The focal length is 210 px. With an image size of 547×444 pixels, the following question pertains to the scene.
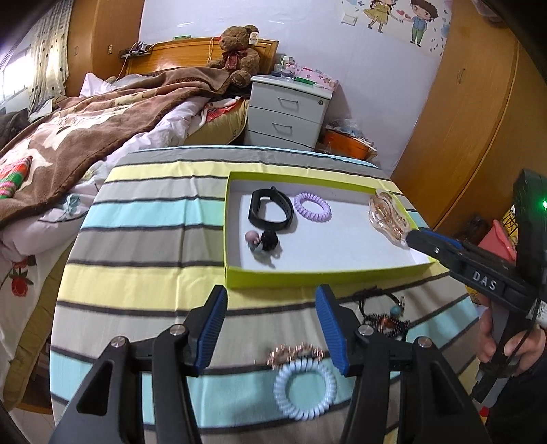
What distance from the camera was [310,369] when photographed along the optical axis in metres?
0.15

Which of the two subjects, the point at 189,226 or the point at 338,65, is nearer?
the point at 189,226

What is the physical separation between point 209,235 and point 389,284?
0.728 ft

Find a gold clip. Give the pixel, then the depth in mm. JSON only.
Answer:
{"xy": [294, 354], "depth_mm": 156}

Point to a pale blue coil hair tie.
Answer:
(304, 389)

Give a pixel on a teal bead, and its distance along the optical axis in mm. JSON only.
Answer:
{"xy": [397, 310], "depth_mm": 191}

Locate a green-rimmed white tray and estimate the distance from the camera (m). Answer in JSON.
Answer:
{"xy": [236, 273], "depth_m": 0.170}

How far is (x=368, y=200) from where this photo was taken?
0.32 meters

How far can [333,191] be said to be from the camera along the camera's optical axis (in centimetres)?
30.4

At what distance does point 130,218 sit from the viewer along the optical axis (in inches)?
8.60

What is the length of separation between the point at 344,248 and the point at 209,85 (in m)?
1.04

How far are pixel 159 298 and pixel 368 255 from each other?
0.24m

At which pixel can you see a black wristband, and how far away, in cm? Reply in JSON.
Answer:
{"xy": [270, 212], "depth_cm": 26.5}

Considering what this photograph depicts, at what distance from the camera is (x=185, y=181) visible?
28.2cm

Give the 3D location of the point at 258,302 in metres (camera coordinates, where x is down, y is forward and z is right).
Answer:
(0.062, 0.186, -0.010)

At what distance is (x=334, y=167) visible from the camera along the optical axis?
0.40 metres

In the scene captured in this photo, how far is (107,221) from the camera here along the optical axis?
0.679 ft

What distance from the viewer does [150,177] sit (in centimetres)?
27.7

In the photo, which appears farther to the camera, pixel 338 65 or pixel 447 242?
pixel 338 65

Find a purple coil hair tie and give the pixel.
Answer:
(313, 207)

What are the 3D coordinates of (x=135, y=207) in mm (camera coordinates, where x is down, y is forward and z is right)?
(-35, 231, -175)

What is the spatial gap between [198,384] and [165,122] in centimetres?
67.5

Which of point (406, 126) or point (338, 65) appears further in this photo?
point (406, 126)
